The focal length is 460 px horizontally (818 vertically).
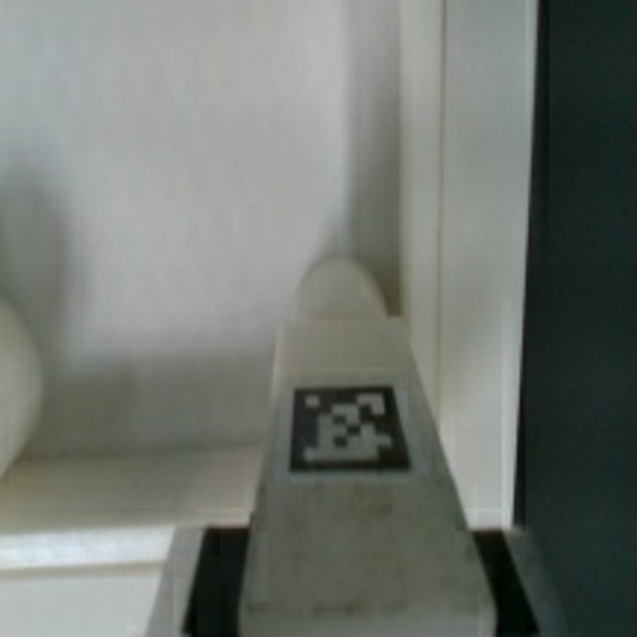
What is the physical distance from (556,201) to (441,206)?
0.050m

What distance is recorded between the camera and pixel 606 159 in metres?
0.136

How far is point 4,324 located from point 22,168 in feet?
0.088

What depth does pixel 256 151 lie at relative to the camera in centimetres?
13.2

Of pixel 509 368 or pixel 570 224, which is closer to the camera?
pixel 509 368

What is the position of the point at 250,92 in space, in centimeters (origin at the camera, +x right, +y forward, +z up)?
(-1.9, 12.9, 3.6)

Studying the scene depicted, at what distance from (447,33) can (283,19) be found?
45 mm

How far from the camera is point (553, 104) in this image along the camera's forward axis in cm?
13.3

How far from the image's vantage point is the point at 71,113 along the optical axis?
13.1 cm

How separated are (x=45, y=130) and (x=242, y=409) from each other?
0.237 ft

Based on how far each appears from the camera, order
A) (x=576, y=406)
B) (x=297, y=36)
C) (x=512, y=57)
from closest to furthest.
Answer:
1. (x=512, y=57)
2. (x=297, y=36)
3. (x=576, y=406)

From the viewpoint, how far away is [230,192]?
0.134 m

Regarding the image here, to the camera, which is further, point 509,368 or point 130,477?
point 130,477

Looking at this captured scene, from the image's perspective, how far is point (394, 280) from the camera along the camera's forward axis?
0.138 m

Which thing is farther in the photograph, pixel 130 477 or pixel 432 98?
pixel 130 477

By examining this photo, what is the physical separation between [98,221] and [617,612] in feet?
0.624

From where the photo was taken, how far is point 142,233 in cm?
13.7

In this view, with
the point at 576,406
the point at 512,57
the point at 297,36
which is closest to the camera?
the point at 512,57

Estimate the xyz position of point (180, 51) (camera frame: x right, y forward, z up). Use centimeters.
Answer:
(-3.8, 12.8, 4.1)

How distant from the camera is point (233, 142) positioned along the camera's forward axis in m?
0.132

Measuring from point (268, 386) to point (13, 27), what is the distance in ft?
0.298

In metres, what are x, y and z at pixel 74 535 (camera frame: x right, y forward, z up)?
(-0.068, 0.130, -0.034)

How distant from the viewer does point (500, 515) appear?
126 mm
